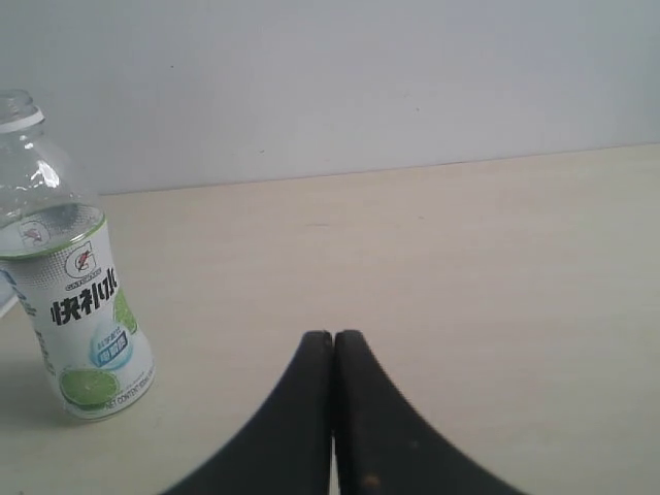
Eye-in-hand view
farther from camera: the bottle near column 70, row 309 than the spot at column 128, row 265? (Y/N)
N
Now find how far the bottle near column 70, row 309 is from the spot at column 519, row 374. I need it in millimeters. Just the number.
311
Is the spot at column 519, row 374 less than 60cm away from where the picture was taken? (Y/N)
Y
